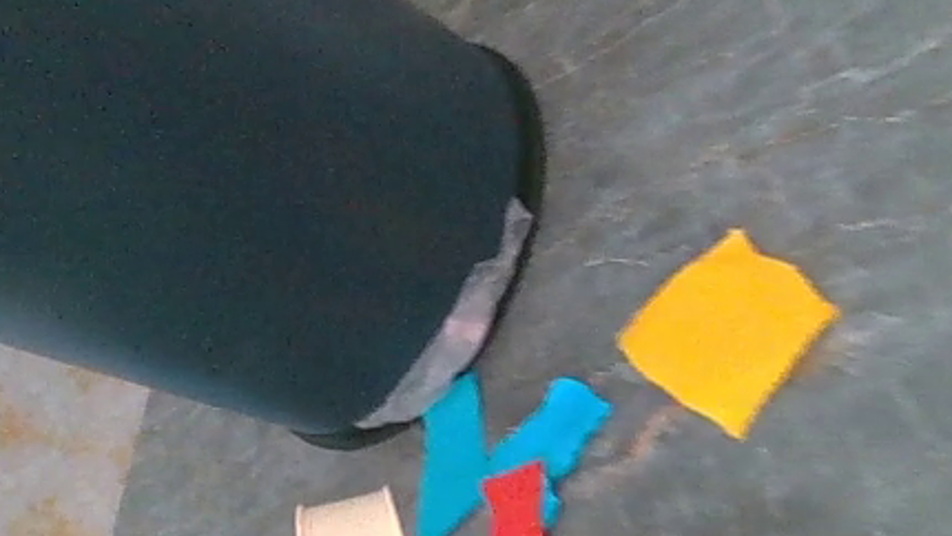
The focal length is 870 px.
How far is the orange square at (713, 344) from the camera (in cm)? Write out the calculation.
Actual size ≈ 6.0 cm
Edge pixels: (672, 397), (780, 259)
Size in pixels = √((780 − 672)² + (397 − 259)²) = 175 px
Distance = focal length × actual size ÷ size in pixels = 870 × 6.0 ÷ 175 = 29.8 cm
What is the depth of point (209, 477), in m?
0.552
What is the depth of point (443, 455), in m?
0.391
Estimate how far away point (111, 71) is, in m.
0.274
